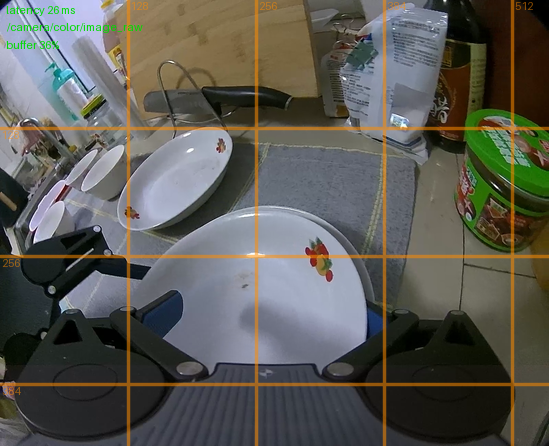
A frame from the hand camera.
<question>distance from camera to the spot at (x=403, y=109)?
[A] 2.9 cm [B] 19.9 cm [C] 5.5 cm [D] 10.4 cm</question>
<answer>B</answer>
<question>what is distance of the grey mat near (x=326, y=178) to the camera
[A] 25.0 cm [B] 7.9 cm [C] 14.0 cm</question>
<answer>A</answer>
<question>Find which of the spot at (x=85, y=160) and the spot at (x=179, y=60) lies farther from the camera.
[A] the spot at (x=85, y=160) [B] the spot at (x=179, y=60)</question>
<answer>A</answer>
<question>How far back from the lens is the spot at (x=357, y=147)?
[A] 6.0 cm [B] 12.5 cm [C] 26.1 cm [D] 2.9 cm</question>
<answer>C</answer>
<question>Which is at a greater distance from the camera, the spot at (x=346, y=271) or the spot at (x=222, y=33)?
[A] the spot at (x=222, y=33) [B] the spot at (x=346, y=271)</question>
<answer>A</answer>
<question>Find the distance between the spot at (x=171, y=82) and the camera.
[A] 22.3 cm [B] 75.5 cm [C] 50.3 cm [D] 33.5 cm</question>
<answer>D</answer>
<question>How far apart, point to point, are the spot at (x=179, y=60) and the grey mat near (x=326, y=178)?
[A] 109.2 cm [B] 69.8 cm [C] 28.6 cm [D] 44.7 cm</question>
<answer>C</answer>
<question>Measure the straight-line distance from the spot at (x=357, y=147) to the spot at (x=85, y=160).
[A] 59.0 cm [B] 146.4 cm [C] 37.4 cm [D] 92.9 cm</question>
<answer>A</answer>
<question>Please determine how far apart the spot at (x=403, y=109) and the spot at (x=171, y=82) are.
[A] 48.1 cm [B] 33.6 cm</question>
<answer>B</answer>
